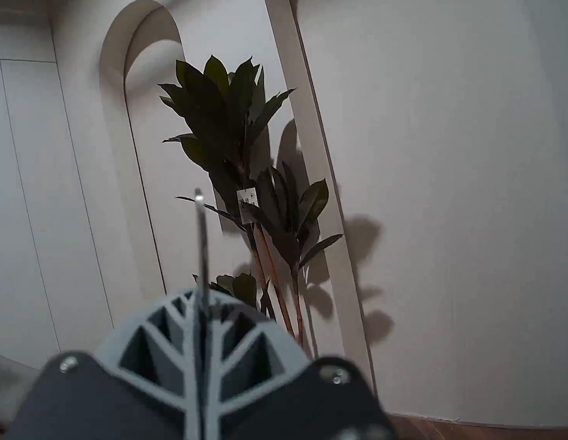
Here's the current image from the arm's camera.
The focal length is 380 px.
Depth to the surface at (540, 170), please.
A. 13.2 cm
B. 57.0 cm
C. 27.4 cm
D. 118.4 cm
D
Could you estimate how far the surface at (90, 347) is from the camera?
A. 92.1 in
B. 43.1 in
A
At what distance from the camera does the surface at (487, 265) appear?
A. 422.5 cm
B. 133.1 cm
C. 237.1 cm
B
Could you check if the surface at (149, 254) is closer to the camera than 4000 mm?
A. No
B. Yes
B
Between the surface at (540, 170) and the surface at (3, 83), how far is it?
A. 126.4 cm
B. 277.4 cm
B
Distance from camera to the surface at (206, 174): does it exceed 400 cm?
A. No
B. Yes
A
